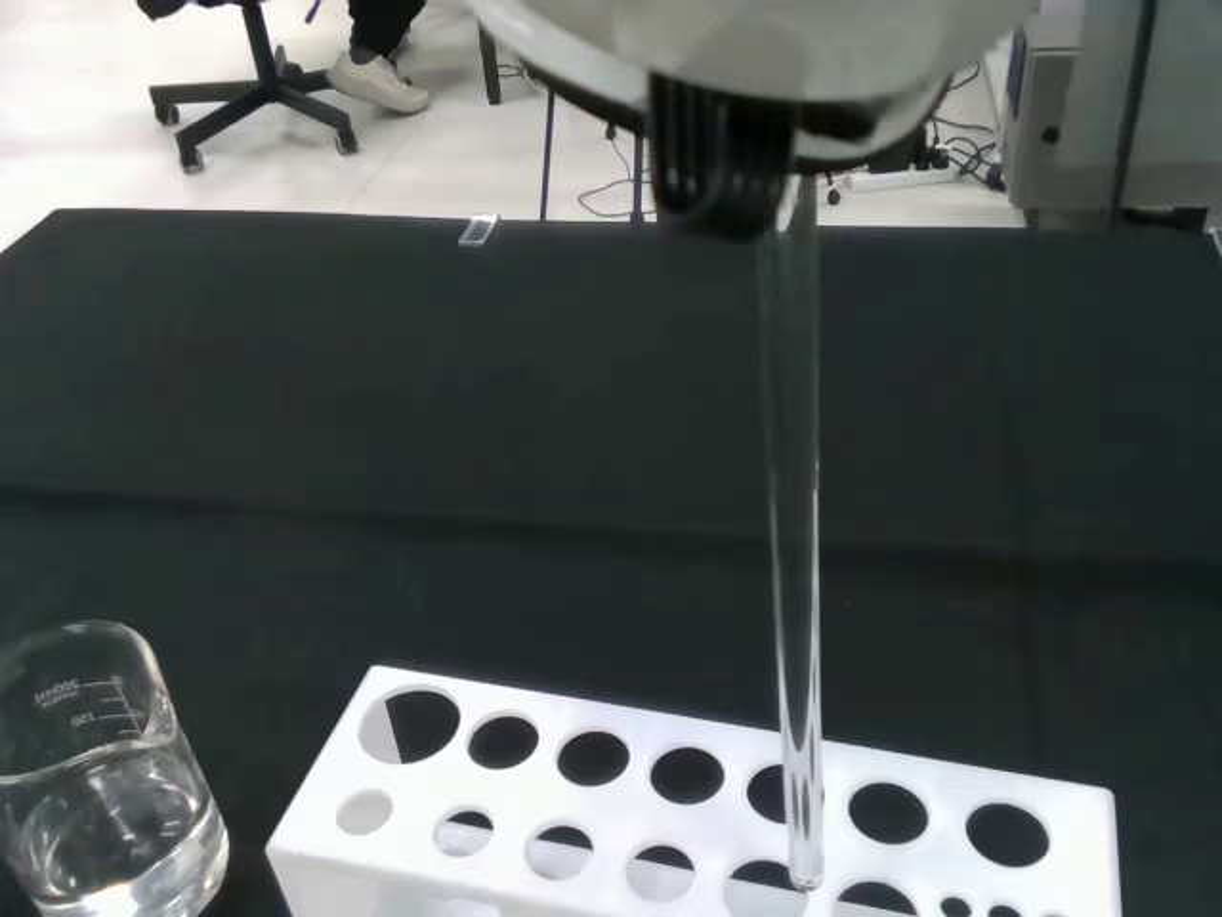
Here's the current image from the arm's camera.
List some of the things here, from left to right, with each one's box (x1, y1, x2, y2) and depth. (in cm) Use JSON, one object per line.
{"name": "glass beaker", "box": [0, 621, 229, 917], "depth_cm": 37.8}
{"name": "black office chair", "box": [149, 0, 359, 174], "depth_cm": 302.7}
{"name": "white test tube rack", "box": [267, 667, 1121, 917], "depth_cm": 33.6}

